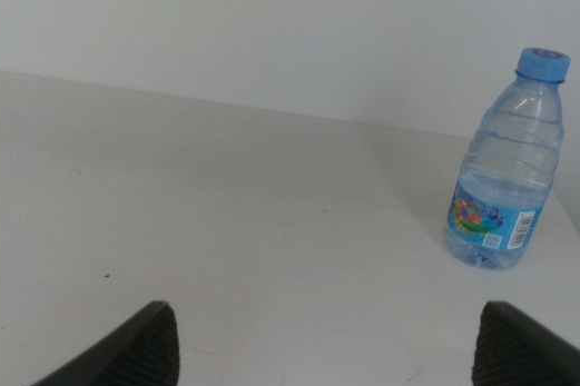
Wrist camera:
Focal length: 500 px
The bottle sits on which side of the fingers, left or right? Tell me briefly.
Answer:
Horizontally, the bottle is offset from the gripper to the right.
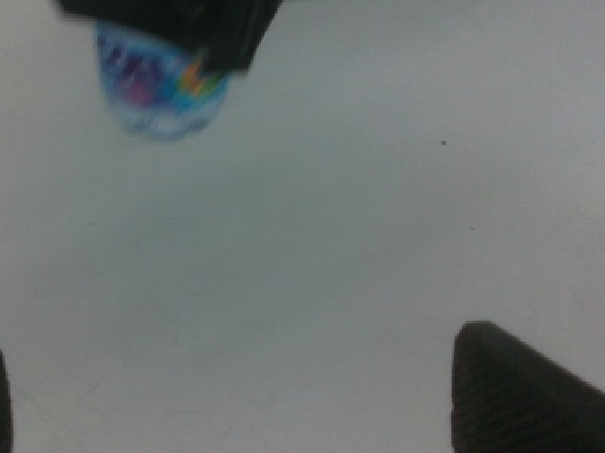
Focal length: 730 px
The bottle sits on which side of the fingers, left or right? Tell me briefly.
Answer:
Horizontally, the bottle is offset from the gripper to the left.
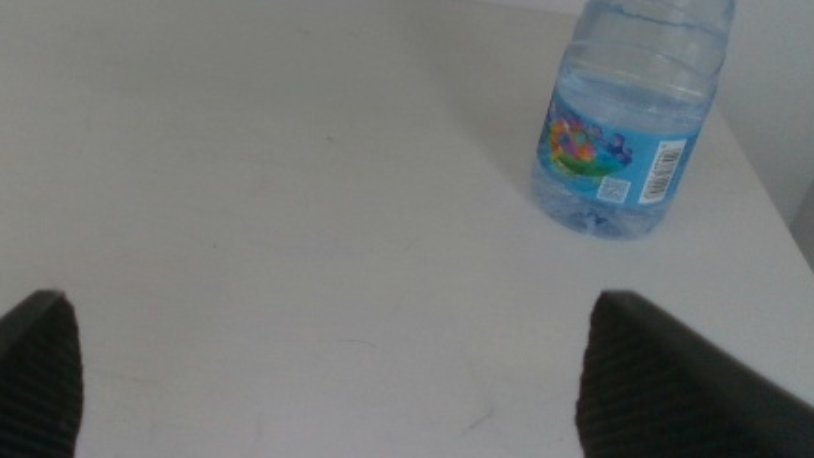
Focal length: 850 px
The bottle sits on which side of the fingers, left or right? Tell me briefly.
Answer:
Horizontally, the bottle is offset from the gripper to the right.
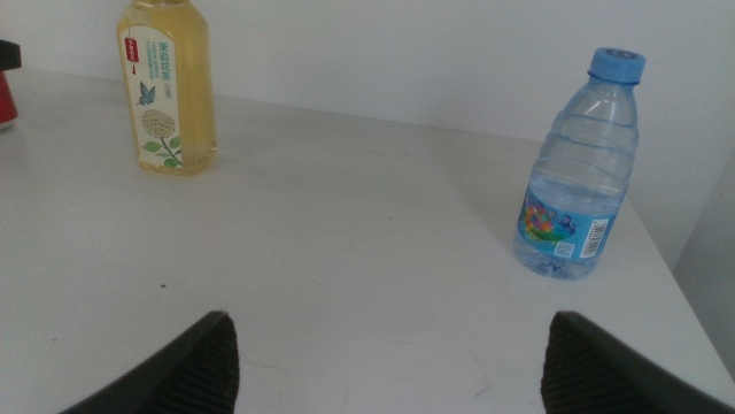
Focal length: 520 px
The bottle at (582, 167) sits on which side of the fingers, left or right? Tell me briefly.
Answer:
Horizontally, the bottle at (582, 167) is offset from the gripper to the right.
